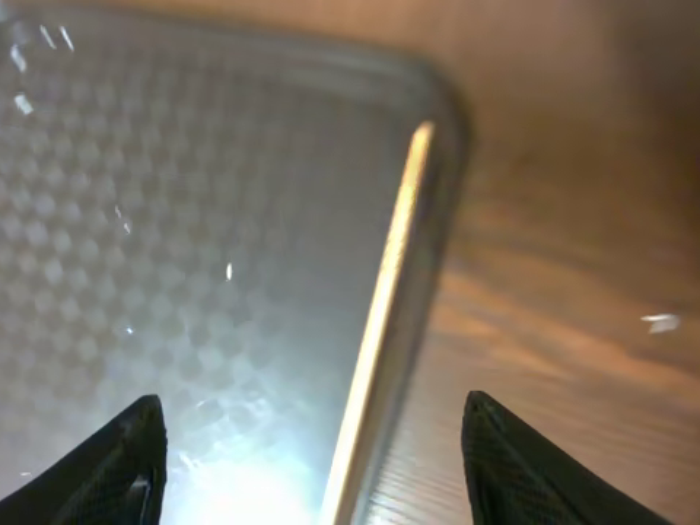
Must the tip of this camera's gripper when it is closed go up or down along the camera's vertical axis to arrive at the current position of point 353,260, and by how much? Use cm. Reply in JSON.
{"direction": "up", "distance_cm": 3.6}

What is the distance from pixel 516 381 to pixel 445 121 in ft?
0.42

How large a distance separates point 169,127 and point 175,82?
0.03 m

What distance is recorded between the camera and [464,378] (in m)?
0.23

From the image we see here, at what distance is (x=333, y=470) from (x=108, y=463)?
0.18 metres

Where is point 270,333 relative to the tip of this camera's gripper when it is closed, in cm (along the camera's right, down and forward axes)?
(-3.4, 0.2, 14.5)

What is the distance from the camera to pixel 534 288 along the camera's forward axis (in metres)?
0.23

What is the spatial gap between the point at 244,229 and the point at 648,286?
0.19 m

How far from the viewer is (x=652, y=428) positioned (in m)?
0.22

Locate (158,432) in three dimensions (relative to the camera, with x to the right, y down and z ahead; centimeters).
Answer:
(-3.9, 3.4, 9.3)

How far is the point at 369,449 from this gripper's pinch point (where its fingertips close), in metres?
0.15

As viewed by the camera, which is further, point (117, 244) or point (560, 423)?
point (117, 244)

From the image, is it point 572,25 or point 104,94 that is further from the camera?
point 104,94

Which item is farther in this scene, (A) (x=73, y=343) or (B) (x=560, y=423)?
(A) (x=73, y=343)

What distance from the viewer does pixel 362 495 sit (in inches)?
9.15

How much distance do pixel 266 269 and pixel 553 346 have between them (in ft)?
0.47

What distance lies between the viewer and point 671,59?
0.745 feet

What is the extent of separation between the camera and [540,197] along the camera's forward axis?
0.23 meters

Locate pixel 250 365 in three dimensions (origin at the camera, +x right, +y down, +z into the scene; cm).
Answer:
(-5.2, 5.3, 24.1)

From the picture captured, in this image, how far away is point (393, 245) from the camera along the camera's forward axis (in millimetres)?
235

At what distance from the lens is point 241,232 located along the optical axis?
24.5 centimetres

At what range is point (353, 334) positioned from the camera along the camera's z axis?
0.23 metres

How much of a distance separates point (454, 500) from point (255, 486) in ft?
0.32

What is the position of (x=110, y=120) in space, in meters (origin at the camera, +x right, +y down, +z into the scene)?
(-0.135, -0.080, 0.257)

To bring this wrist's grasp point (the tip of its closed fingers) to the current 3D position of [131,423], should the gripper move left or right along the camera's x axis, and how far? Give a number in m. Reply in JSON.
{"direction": "left", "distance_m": 0.032}
